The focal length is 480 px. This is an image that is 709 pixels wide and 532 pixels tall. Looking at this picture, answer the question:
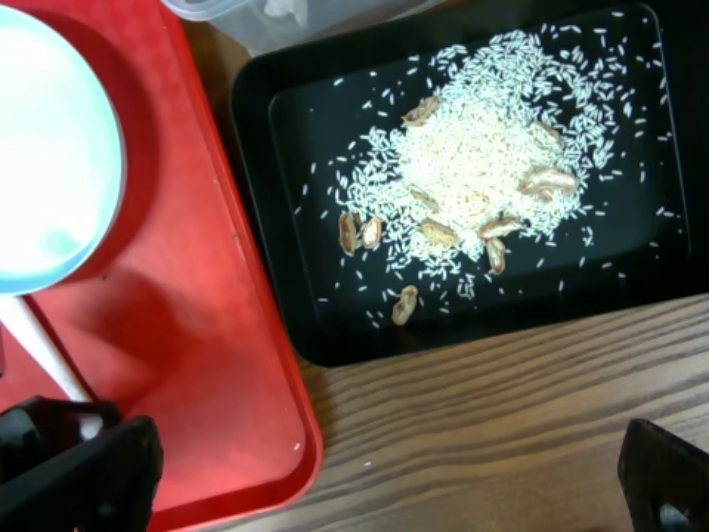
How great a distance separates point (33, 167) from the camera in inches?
13.38

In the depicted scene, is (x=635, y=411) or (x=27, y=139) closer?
(x=635, y=411)

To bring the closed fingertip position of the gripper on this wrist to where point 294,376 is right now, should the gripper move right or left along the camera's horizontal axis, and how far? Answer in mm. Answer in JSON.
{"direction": "left", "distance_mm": 46}

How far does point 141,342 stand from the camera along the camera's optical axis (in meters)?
0.35

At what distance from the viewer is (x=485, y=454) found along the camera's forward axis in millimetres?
326

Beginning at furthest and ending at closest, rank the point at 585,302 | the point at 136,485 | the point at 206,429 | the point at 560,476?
the point at 206,429 → the point at 560,476 → the point at 585,302 → the point at 136,485

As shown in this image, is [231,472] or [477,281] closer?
[477,281]

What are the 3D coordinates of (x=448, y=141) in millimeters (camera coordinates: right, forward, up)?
(59, 299, 79)

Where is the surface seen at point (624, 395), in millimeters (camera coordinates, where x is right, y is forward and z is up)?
(180, 307, -87)

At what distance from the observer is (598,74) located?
0.28 metres

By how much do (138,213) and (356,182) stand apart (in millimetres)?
152

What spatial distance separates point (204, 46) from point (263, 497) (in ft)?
1.01

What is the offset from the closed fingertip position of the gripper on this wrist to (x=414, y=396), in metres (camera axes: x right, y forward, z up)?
(0.035, 0.233, -0.055)

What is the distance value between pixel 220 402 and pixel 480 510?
7.83 inches

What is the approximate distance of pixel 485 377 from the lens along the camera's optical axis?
0.32 metres

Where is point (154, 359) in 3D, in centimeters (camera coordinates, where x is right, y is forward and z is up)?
(-14.1, 34.9, -6.6)

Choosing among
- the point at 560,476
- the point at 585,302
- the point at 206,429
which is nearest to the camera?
the point at 585,302

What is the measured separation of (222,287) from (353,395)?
0.384 feet

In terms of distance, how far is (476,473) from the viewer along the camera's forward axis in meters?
0.33

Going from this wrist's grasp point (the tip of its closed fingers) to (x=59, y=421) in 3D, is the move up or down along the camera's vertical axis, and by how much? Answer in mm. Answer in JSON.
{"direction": "down", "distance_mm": 53}

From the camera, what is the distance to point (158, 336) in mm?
347

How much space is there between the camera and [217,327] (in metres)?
0.34

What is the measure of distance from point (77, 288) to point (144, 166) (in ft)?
0.33

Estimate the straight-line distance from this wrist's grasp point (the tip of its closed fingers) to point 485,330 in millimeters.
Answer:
211

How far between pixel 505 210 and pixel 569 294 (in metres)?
0.07

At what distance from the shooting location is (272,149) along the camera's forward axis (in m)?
0.31

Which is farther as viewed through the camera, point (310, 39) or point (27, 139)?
point (27, 139)
